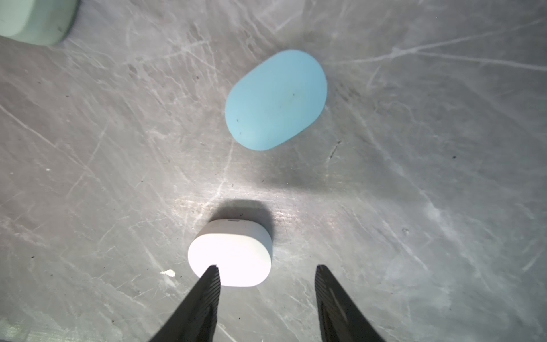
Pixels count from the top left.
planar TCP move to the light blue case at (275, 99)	right 6 mm, up 70 mm
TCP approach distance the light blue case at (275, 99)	47 mm
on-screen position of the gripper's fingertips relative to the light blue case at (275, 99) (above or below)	below
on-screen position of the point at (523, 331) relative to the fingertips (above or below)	below
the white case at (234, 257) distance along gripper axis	30 mm
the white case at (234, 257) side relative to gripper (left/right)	left
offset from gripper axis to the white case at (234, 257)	left 22 mm, down 25 mm
